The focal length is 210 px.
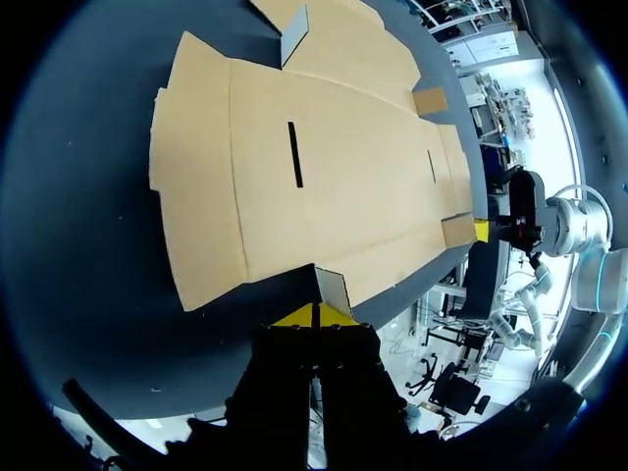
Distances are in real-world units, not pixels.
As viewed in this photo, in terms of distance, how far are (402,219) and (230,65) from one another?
18.9 centimetres

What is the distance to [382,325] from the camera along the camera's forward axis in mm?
179

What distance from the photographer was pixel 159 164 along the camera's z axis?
7.8cm

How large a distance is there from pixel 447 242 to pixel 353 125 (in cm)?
19.4

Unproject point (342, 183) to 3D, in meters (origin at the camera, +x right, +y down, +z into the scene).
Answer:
(0.019, -0.033, 0.142)

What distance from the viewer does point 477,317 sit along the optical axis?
90.0 centimetres

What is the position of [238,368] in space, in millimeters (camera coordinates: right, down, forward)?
(-49, 87, 103)

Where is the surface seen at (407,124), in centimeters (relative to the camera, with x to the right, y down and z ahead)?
(10.4, -12.1, 19.6)

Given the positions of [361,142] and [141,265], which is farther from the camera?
[361,142]

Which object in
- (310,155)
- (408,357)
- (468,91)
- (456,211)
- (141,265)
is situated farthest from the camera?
(468,91)

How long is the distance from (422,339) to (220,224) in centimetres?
249.9

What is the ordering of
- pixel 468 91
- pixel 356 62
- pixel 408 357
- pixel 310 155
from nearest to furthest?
pixel 310 155
pixel 356 62
pixel 408 357
pixel 468 91

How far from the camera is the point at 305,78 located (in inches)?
4.84

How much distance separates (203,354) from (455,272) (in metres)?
2.019

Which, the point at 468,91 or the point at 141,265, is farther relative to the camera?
the point at 468,91

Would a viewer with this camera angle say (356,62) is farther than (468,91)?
No

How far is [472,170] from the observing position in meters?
0.374

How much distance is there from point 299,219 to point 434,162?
21.2 cm

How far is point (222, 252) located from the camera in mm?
100

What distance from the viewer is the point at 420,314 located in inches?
60.20

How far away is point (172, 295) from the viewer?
3.34 inches

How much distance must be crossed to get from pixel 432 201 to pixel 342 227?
0.149 metres

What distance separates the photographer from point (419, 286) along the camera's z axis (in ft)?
0.705
